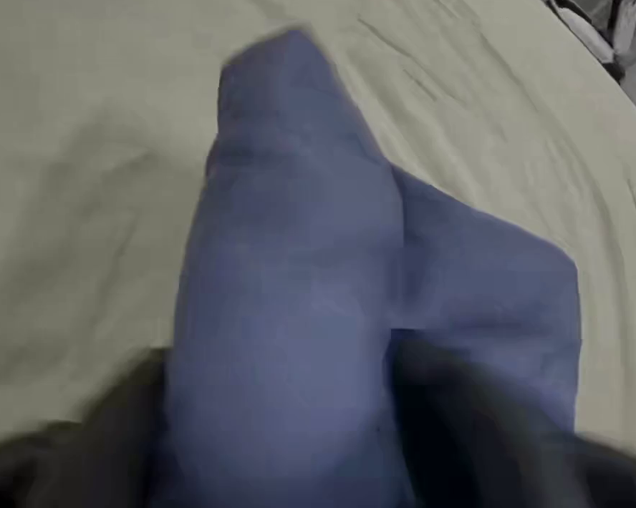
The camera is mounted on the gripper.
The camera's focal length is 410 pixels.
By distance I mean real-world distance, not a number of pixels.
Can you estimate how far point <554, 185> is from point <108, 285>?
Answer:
14.4 inches
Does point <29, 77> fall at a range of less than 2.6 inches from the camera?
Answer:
No
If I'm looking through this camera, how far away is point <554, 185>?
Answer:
13.3 inches
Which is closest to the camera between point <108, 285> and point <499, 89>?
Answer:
Point <108, 285>
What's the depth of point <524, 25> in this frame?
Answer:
21.8 inches
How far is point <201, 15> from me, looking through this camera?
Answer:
7.9 inches
